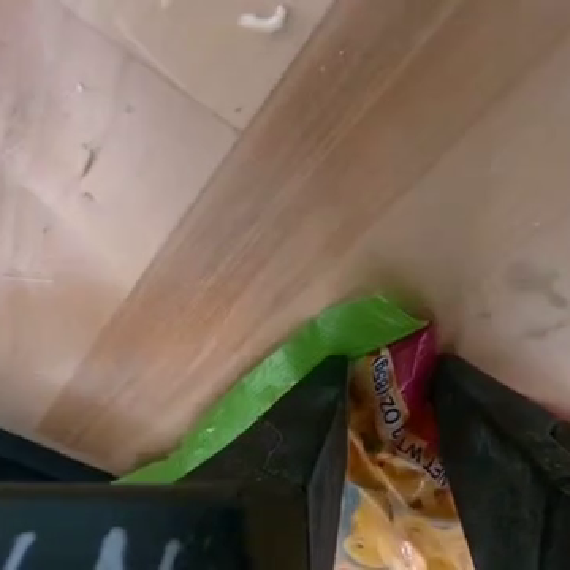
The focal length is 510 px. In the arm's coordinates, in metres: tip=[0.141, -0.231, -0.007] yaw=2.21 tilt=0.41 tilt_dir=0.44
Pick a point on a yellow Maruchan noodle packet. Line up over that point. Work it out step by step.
Yellow Maruchan noodle packet: at (399, 529)
Where the gripper would land: (390, 378)
Offset right in the image ≈ 0.004 m
Offset up in the image ≈ -0.021 m
Image right, in the arm's axes = (cos(yaw), sin(yaw)) = (cos(2.21), sin(2.21)) = (-0.597, 0.803)
Image up, in the arm's axes = (-sin(yaw), cos(yaw)) = (-0.803, -0.597)
Move = offset right × image right + offset up × image up = 0.004 × (-0.597, 0.803) + (-0.021) × (-0.803, -0.597) = (0.014, 0.016) m
Target = tip + move = (0.141, -0.231) + (0.014, 0.016) = (0.155, -0.215) m
Length of the move = √(0.014² + 0.016²) = 0.021 m
Lined up before the move (within 0.02 m)? 0.021 ≥ 0.02, so no
